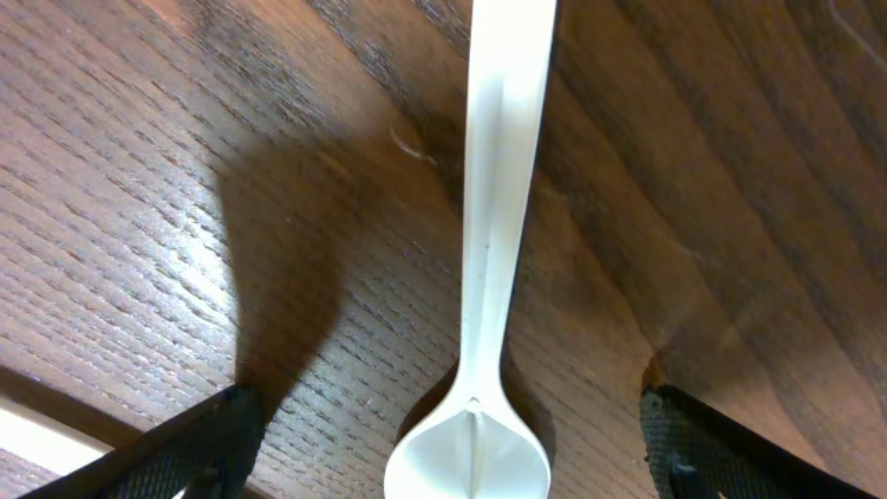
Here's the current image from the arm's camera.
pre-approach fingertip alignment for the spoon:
right by 0.006 metres, down by 0.011 metres
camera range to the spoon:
0.098 metres
